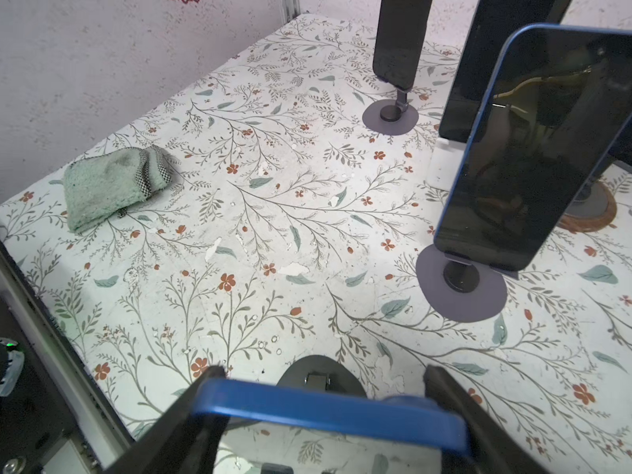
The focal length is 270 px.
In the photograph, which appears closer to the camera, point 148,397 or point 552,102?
point 552,102

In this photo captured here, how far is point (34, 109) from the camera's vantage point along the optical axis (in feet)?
1.37

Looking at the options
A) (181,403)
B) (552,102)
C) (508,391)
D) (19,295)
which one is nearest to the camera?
(181,403)

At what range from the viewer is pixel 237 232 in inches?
12.59

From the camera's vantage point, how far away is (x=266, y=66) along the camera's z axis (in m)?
0.52

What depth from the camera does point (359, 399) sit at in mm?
62

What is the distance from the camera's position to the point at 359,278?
274mm

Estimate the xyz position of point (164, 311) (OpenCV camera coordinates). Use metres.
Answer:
(-0.154, 0.071, 0.279)

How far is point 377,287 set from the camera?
0.27 m

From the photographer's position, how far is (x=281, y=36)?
0.58m

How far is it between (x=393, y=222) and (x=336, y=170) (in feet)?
0.35

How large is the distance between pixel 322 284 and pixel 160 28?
0.55 m

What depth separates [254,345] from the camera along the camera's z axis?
25.2cm

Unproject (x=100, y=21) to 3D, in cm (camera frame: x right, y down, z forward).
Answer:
(-34.5, -32.3, 42.9)

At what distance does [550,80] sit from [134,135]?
1.720 ft

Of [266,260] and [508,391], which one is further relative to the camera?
[266,260]

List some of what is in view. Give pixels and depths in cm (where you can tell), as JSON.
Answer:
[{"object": "blue phone", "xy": [319, 410]}, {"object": "table", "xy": [278, 205], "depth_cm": 33.5}]

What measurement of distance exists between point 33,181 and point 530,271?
0.72 meters
